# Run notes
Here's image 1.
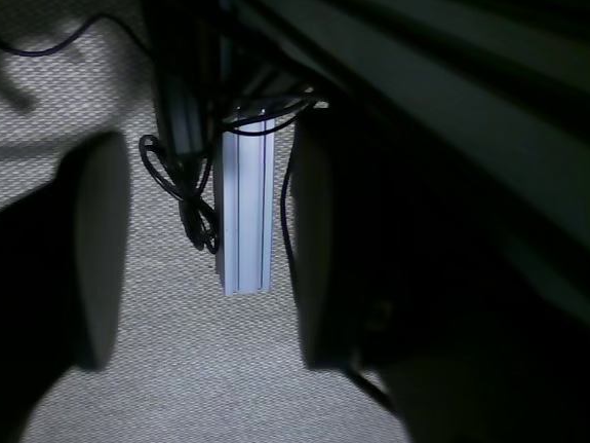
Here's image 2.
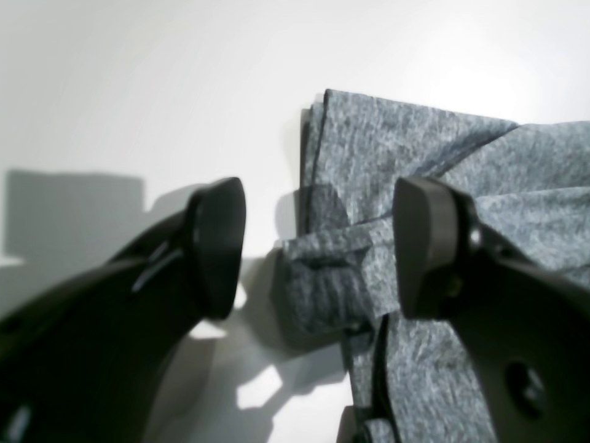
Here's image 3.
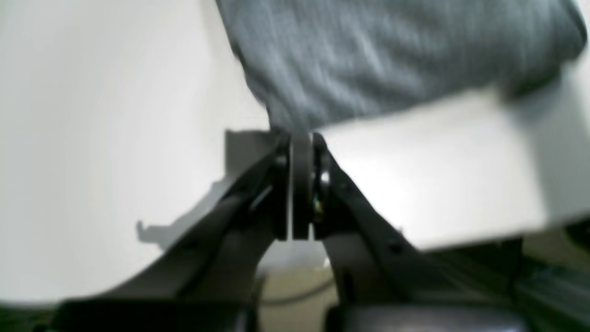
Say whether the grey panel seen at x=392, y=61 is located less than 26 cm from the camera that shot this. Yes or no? yes
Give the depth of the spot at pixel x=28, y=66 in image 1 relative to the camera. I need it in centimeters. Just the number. 56.0
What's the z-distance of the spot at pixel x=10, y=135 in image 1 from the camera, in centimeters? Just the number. 58.8
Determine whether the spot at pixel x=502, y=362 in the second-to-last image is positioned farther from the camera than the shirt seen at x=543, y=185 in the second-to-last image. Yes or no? no
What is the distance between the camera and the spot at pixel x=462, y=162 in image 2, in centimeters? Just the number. 17.6
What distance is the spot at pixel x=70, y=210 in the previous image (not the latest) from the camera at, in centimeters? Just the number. 13.9
